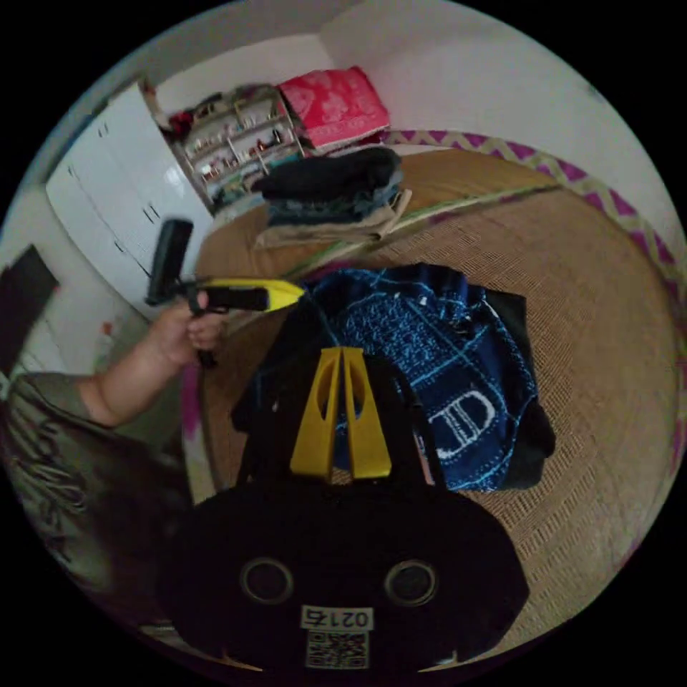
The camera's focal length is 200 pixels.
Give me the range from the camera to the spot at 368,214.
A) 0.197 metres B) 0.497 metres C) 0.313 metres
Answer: B
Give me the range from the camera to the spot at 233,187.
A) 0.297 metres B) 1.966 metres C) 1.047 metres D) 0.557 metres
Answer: B
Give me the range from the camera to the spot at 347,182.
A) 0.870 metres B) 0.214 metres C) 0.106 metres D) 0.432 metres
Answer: D
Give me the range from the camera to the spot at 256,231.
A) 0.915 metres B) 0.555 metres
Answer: A
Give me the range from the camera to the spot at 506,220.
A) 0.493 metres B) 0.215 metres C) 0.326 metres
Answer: A
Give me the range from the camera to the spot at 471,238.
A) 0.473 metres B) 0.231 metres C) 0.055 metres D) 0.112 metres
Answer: A
